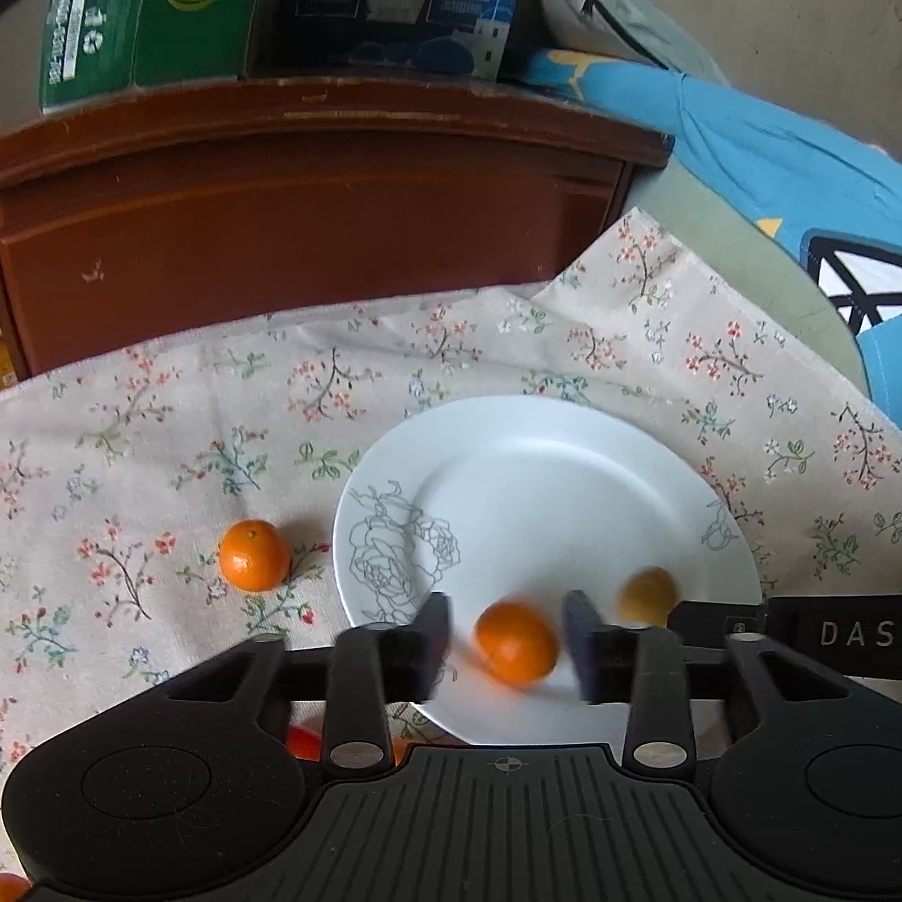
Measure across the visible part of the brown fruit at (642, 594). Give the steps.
Actual size: about 2.7 cm
Edges: (619, 592), (679, 599)
Size in pixels = sqrt((679 - 619)^2 + (599 - 592)^2) = 60 px
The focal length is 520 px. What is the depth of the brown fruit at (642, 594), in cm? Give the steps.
Depth = focal length * actual size / size in pixels = 520 * 2.7 / 60 = 23.4 cm
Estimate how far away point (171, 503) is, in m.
0.206
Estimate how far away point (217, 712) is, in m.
0.064
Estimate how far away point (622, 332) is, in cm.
39.2
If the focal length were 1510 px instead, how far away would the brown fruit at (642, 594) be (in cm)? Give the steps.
Depth = focal length * actual size / size in pixels = 1510 * 2.7 / 60 = 68.0 cm
